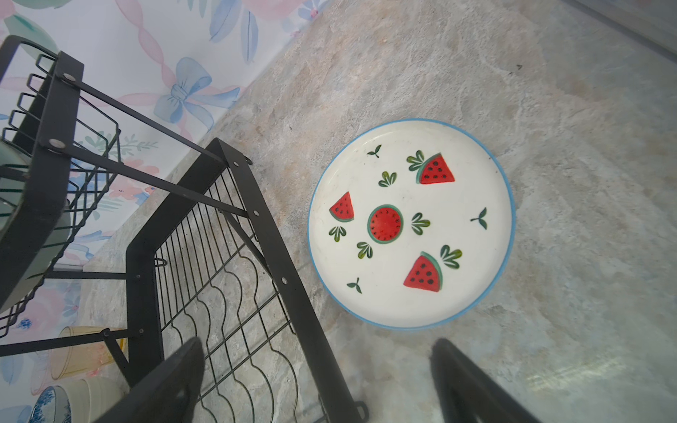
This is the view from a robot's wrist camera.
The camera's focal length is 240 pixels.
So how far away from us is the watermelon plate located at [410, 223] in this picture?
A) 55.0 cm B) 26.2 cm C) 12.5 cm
B)
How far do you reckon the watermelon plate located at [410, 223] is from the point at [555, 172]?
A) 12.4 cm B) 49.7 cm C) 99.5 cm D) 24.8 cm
A)
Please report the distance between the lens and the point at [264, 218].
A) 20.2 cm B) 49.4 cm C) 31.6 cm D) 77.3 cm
C)
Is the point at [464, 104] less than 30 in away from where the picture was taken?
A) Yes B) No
A)
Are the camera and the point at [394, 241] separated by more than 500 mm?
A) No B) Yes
A)
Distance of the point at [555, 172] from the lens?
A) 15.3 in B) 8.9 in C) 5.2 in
B)
